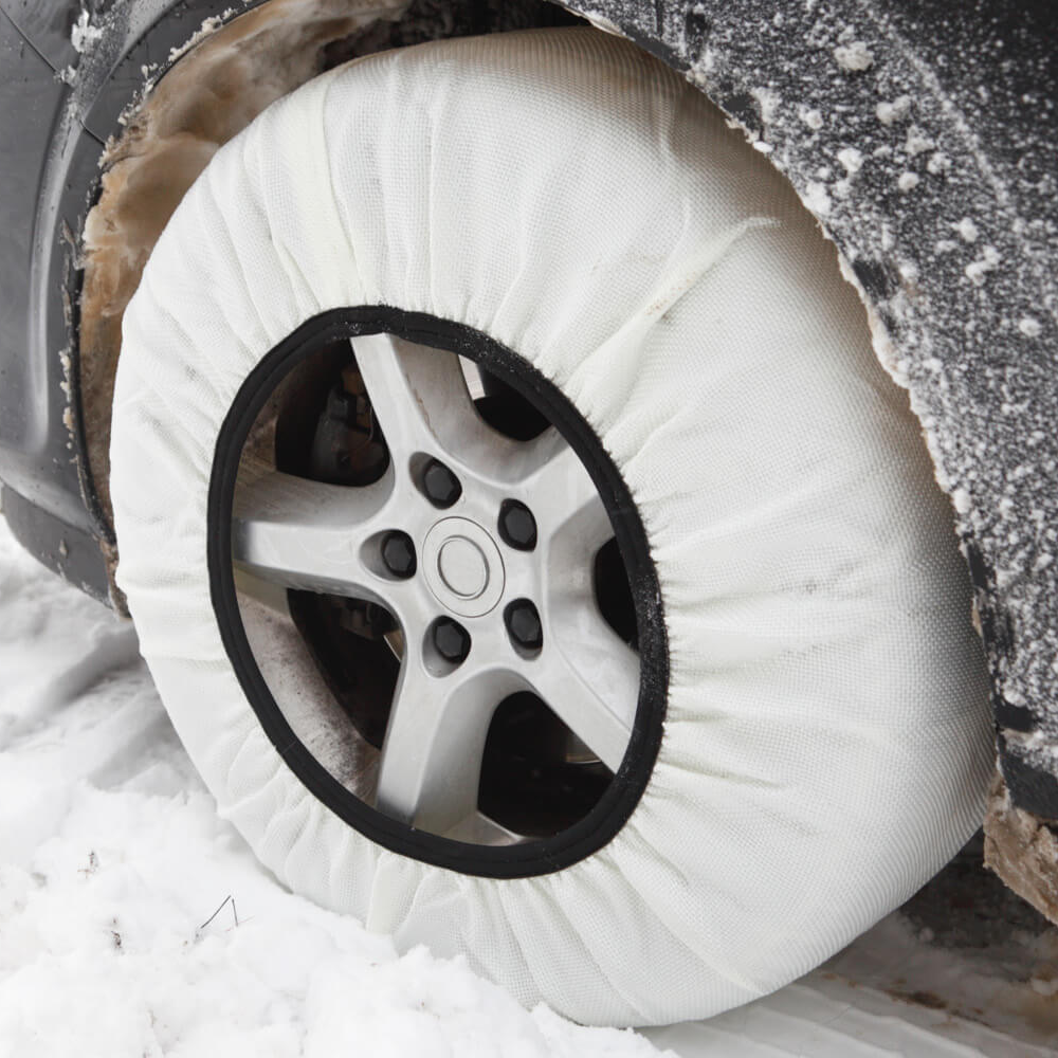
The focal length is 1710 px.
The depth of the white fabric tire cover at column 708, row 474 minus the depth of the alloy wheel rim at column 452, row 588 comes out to -15.8 centimeters.
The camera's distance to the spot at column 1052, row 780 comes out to 90.7 centimeters.
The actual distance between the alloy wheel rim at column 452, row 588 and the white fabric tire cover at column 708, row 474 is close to 22.0 centimeters.
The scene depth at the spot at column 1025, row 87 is 84.5 centimeters.
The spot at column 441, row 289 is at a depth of 108.7 centimeters.
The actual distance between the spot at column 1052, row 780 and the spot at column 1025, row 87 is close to 36.0 centimeters.
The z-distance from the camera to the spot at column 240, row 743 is 129.8 centimeters.
